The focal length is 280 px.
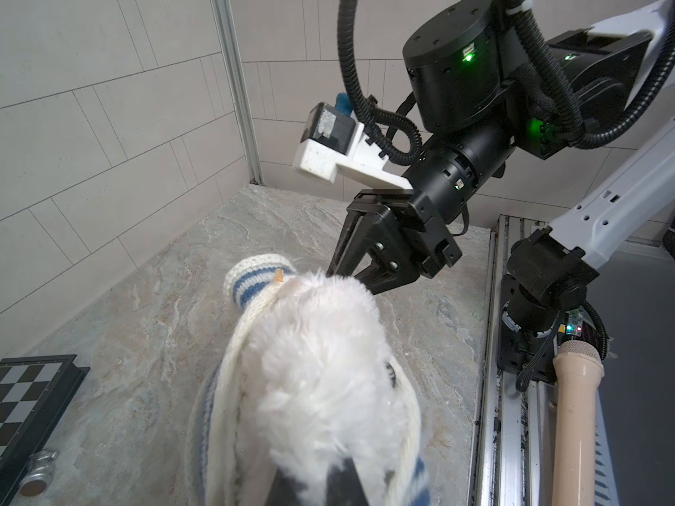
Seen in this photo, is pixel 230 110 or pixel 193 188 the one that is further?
pixel 230 110

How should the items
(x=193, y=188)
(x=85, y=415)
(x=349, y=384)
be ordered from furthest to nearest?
1. (x=193, y=188)
2. (x=85, y=415)
3. (x=349, y=384)

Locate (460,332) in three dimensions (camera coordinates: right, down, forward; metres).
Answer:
(0.203, 0.127, 0.483)

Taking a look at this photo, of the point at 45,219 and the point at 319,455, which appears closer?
the point at 319,455

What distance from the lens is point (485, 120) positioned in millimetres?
241

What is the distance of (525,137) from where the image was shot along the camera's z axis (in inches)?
9.59

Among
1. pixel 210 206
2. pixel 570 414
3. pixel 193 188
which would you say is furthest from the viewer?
pixel 210 206

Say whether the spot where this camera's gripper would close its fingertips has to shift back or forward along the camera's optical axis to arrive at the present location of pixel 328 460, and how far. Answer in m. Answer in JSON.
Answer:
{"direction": "back", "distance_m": 0.024}

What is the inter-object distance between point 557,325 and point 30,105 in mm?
883

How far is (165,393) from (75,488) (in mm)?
134

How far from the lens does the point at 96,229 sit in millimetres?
551

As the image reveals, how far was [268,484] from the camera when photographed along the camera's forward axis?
69 millimetres

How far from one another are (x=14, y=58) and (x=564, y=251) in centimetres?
83.6

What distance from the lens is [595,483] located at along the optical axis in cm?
32.6

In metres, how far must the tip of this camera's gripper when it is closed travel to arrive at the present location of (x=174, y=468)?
0.37

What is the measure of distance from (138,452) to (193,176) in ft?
1.99

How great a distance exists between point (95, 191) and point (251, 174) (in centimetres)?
46.7

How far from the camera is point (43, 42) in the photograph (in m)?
0.44

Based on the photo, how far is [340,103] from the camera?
221 millimetres

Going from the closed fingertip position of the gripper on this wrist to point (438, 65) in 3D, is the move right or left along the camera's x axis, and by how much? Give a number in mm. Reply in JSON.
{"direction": "right", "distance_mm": 74}

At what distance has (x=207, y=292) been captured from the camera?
0.56 metres

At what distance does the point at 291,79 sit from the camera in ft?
2.47

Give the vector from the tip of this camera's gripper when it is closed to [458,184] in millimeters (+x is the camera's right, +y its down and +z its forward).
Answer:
(105, -107, 151)

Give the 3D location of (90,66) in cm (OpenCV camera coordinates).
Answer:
(-45.4, -32.1, 50.2)

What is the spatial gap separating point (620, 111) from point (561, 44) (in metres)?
0.09

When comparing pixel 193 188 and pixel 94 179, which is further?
pixel 193 188

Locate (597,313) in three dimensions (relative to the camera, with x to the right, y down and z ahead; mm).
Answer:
(428, 95, 501)
